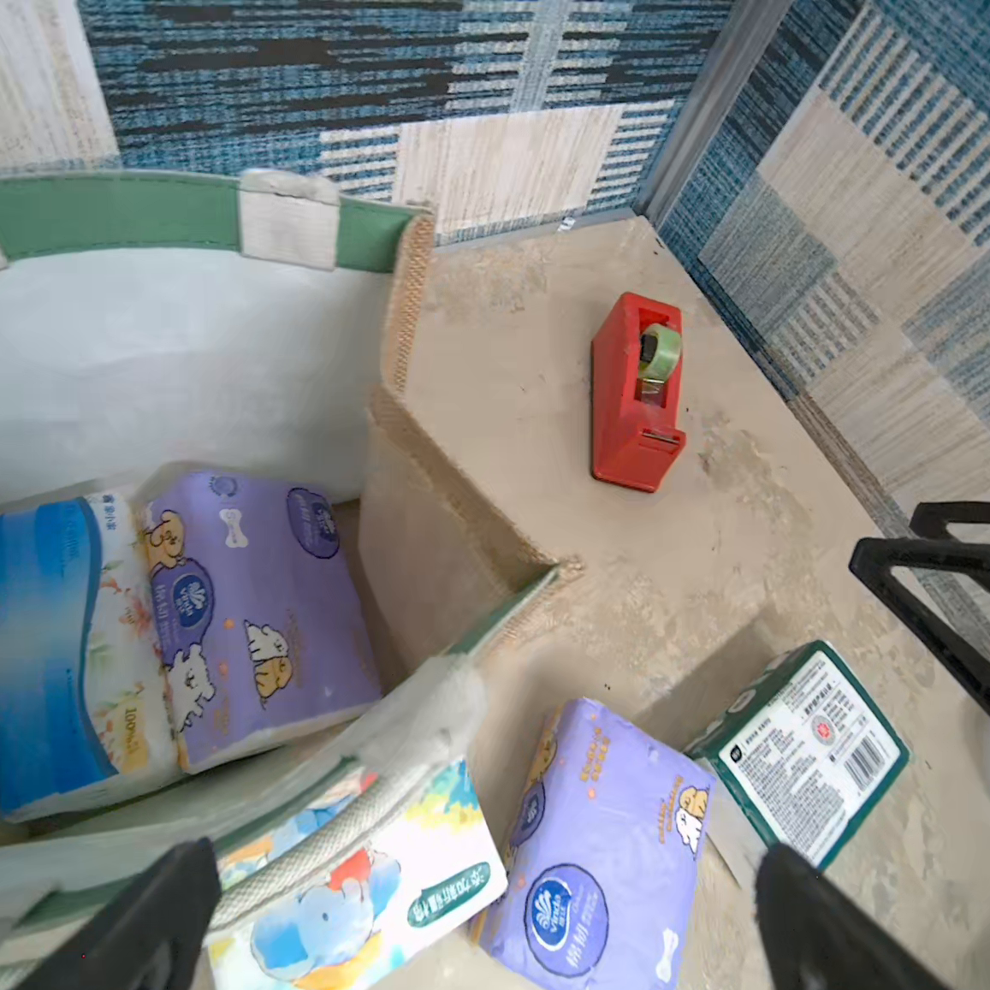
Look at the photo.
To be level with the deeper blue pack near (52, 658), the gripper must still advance 14.3 cm.
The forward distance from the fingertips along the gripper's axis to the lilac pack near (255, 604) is 17.0 cm.
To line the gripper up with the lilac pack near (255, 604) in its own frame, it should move 11.6 cm left and 8.4 cm down.
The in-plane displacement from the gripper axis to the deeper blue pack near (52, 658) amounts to 20.1 cm left and 9.3 cm down.
